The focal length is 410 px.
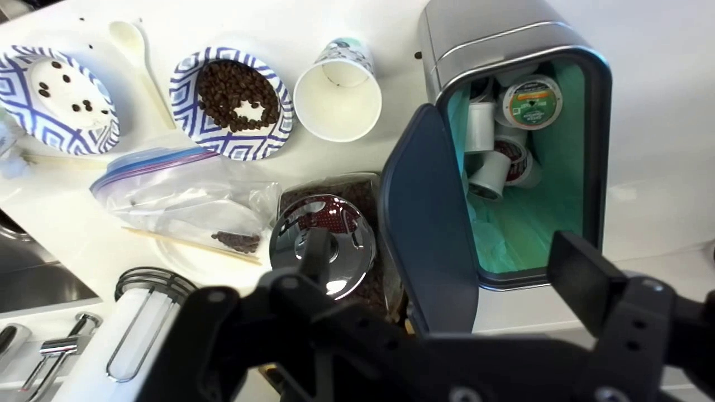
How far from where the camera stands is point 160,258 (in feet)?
2.42

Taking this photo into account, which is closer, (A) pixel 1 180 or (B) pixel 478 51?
(B) pixel 478 51

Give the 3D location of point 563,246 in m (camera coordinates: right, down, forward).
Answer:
(0.073, 0.016, 0.148)

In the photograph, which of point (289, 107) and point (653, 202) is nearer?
point (289, 107)

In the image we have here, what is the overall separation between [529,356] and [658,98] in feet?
1.80

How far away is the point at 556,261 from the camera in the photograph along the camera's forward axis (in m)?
0.15

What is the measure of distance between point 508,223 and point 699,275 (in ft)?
1.35

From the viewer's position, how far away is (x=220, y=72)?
0.50 metres

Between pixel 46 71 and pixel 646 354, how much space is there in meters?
0.68

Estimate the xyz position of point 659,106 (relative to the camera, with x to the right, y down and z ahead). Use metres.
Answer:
(0.371, -0.119, 0.508)

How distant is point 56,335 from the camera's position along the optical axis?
3.110 ft

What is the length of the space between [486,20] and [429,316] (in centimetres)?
24.6

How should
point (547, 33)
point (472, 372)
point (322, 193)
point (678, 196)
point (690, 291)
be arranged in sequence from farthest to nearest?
point (690, 291)
point (678, 196)
point (322, 193)
point (547, 33)
point (472, 372)

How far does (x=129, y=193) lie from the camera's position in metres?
0.59

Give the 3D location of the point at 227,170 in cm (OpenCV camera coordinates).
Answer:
(-18.6, -4.5, 57.4)

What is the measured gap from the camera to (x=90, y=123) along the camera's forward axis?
0.57 m

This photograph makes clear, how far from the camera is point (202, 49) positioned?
1.636ft

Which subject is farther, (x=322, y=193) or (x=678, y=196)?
(x=678, y=196)

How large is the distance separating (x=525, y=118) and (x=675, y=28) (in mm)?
238

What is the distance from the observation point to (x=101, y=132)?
572 millimetres

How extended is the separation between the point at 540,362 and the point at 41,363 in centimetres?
106.7

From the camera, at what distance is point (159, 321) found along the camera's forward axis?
720 mm

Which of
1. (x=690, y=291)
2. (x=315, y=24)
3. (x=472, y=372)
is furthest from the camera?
(x=690, y=291)
